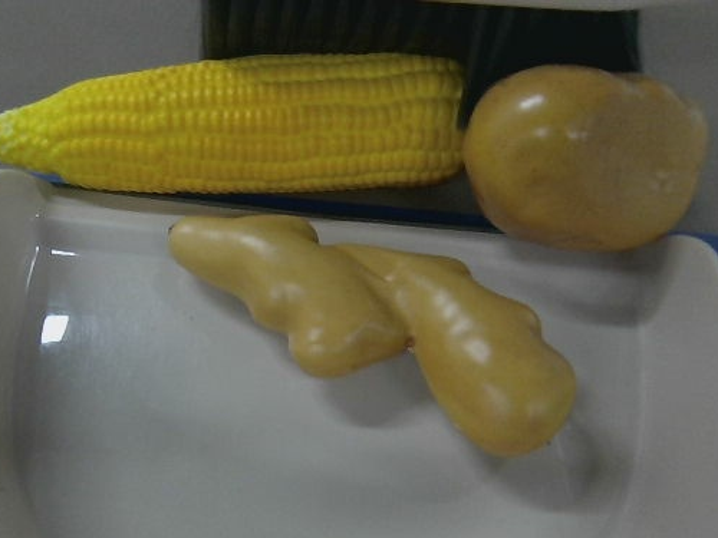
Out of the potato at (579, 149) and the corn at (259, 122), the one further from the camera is the corn.
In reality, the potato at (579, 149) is 7.2 cm wide.
